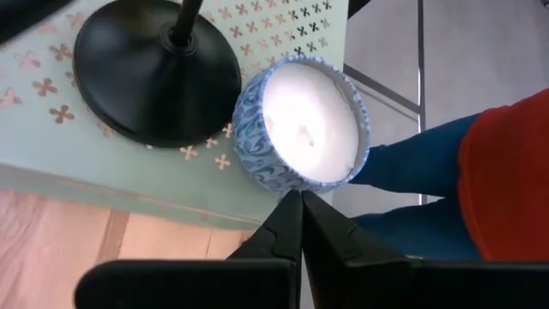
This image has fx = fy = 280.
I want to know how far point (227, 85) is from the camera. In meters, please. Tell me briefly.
Looking through the camera, point (227, 85) is about 0.143 m away.
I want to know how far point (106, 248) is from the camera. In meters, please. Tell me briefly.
Looking through the camera, point (106, 248) is about 0.237 m away.
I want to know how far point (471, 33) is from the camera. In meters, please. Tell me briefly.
Looking through the camera, point (471, 33) is about 2.830 m away.
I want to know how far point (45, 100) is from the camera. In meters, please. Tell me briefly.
Looking through the camera, point (45, 100) is about 0.113 m away.
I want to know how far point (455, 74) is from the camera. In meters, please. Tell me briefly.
Looking through the camera, point (455, 74) is about 2.461 m away.
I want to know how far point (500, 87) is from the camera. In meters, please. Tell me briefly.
Looking through the camera, point (500, 87) is about 2.877 m away.
